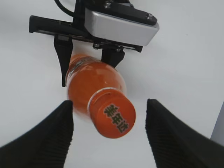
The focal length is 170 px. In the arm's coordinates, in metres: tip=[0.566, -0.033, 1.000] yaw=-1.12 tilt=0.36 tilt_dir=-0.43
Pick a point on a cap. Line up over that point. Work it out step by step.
Cap: at (113, 117)
Spot straight below the gripper: (111, 113)
Offset right in the image: about 0.000 m
Offset up in the image: about 0.000 m
Image right, in the arm's axes = (cos(yaw), sin(yaw)) = (cos(-1.12), sin(-1.12)) = (0.436, -0.900)
Image up, in the arm's axes = (-sin(yaw), cos(yaw)) = (0.900, 0.436)
Move = offset right * image right + offset up * image up = 0.000 * (0.436, -0.900) + 0.000 * (0.900, 0.436) = (0.000, 0.000) m
Goal = tip + move = (0.566, -0.033) + (0.000, 0.000) = (0.566, -0.033) m
Distance to move = sqrt(0.000^2 + 0.000^2) = 0.000 m
Lined up before moving (within 0.02 m)? 0.000 < 0.02, so yes
